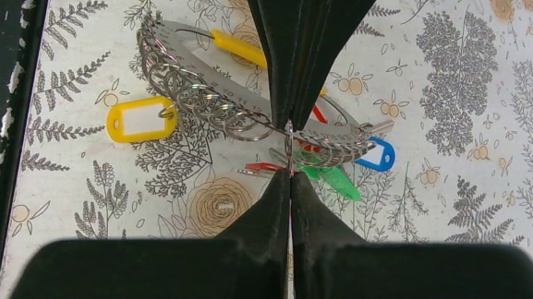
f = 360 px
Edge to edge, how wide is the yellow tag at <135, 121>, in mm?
22 mm.
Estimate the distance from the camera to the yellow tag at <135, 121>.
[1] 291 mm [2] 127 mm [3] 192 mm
3
